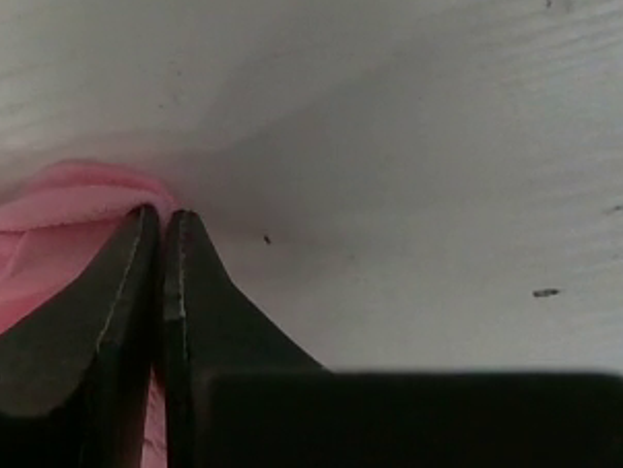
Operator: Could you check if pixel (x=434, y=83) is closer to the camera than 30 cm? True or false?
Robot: true
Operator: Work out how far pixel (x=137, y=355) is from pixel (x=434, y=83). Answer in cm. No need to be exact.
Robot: approx. 7 cm
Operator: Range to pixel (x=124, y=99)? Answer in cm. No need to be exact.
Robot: approx. 14 cm
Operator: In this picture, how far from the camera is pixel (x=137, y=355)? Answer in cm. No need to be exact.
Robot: approx. 9 cm
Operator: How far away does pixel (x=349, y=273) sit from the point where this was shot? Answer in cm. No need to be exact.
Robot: approx. 16 cm
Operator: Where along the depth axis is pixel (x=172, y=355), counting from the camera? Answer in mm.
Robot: approx. 85 mm
